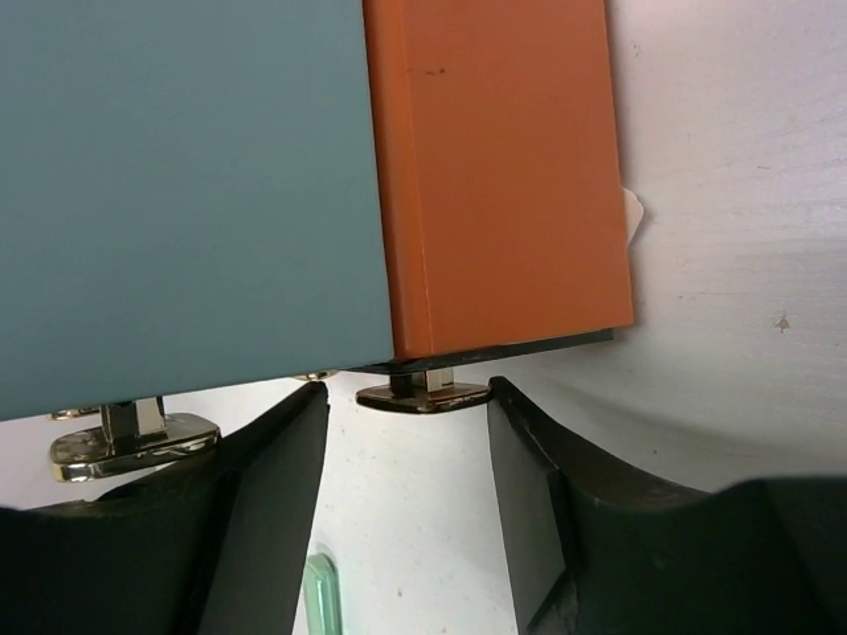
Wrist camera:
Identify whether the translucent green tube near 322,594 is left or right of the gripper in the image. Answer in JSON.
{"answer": "left"}

